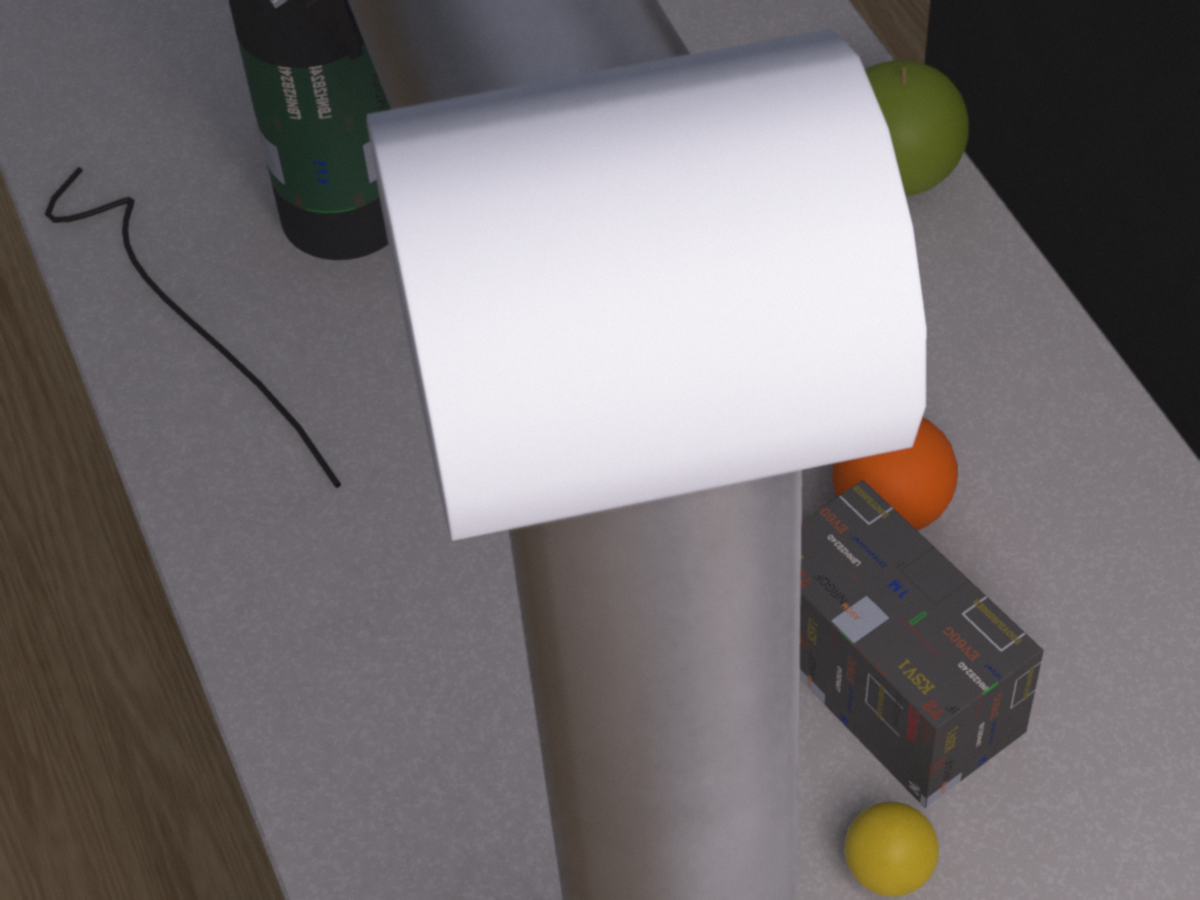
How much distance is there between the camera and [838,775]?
1.080 meters

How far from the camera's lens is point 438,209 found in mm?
426

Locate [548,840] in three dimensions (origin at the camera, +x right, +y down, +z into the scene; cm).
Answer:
(-2.4, 18.4, 106.6)

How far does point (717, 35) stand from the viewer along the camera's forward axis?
1387 mm

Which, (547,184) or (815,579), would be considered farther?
(815,579)

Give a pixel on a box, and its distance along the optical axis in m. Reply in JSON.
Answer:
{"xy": [908, 646], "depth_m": 1.032}

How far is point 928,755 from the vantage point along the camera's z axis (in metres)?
1.029

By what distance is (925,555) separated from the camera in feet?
3.480

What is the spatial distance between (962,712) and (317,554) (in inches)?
13.85

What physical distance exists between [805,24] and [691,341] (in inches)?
39.18

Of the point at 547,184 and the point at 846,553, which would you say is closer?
the point at 547,184

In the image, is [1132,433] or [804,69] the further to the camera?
[1132,433]

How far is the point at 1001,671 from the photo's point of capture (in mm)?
1021

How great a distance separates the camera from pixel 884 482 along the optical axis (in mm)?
1119

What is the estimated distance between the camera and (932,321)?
1.244 metres

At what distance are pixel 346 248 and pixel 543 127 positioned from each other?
85.7 centimetres

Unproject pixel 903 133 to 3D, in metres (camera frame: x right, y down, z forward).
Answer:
(0.167, -0.174, 1.246)

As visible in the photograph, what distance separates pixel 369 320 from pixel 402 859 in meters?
0.333
